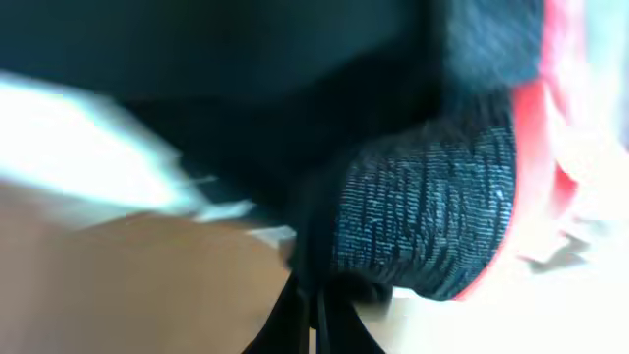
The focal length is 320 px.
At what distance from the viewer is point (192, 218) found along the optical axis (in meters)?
0.25

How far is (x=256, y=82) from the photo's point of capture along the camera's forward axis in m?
0.20

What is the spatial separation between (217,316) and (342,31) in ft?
0.72

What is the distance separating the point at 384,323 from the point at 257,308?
9.2 centimetres

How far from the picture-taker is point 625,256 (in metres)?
0.16

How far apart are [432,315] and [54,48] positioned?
0.32 meters

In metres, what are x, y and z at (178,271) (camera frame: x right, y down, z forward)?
(-0.105, 0.076, 0.250)

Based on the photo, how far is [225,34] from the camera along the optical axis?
8.16 inches

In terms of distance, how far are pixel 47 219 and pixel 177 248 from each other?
13.4 centimetres

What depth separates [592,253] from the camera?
168 mm

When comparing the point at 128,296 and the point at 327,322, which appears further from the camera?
the point at 128,296

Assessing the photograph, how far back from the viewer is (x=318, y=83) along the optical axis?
193mm

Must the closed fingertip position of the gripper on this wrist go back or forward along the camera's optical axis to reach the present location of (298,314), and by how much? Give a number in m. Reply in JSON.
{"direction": "back", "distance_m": 0.029}

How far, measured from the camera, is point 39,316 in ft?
0.92

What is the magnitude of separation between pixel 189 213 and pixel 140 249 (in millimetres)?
55

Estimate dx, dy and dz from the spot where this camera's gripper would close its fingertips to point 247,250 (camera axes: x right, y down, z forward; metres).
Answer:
(-0.048, 0.021, 0.142)

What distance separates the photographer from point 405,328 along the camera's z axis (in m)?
0.21

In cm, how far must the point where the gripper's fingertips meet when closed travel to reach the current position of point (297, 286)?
1.8

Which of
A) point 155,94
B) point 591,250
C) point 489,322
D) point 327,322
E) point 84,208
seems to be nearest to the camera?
point 327,322

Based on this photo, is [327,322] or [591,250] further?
[591,250]

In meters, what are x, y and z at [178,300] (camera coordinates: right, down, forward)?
(-0.105, 0.098, 0.249)

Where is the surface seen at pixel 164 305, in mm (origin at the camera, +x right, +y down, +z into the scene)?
(-117, 103, 252)

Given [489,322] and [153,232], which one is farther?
[153,232]

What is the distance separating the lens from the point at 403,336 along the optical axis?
0.21 meters

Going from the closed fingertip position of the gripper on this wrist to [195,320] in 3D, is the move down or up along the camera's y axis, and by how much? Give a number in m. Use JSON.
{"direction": "down", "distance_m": 0.077}

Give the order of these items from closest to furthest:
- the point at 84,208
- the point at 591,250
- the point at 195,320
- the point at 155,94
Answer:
the point at 591,250 → the point at 155,94 → the point at 195,320 → the point at 84,208

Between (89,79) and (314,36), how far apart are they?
166mm
